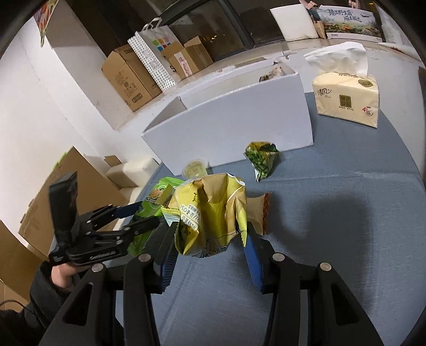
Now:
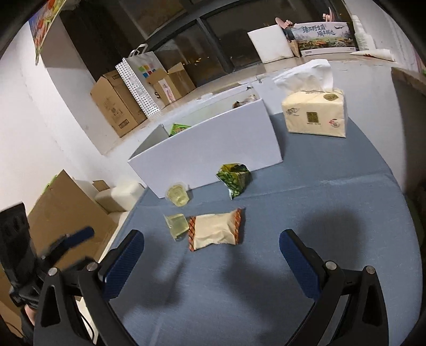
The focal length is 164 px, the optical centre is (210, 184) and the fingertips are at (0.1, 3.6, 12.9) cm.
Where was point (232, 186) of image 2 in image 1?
[260, 167]
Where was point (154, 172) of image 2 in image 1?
[171, 146]
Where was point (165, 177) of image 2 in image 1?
[183, 153]
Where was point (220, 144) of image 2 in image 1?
[247, 120]
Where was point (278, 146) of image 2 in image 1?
[311, 127]
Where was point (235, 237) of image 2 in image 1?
[263, 226]
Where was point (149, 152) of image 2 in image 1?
[166, 124]
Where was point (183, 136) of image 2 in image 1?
[205, 109]
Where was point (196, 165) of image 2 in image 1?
[218, 141]
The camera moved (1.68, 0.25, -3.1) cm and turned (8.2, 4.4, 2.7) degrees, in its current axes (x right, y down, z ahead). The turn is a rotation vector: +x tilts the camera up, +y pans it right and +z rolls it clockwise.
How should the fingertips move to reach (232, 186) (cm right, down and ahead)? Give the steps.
Match in image 1: (260, 167)
Lens distortion: too large to triangulate
Estimated depth ≈ 25.3 cm
Right of the camera = (x - centre x) * depth / focal length = (232 - 210) * 25.3 / 164 = 3.4 cm
Down from the camera = (y - centre y) * depth / focal length = (186 - 184) * 25.3 / 164 = 0.3 cm
From the fingertips = (right, down, depth) - fingertips = (3.4, 0.3, 25.3) - (0.1, 3.6, 12.9) = (3.3, -3.3, 12.4) cm
Between the fingers? no
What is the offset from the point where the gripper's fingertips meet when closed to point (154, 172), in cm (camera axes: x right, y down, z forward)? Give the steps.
Match in image 1: (171, 146)
Lens distortion: small
Corrected for the turn = (171, 146) rotated by (-8.2, -4.4, -2.7) degrees = (157, 172)
Disparity in x = 157 - 154 = 3 px, too small to triangulate
Estimated depth ≈ 31.9 cm
Right of the camera ≈ -11.2 cm
Down from the camera ≈ -2.5 cm
From the fingertips = (right, down, depth) - fingertips = (-11.2, -2.5, 31.9) - (0.1, 3.6, 12.9) = (-11.3, -6.1, 19.0) cm
Between the fingers? no
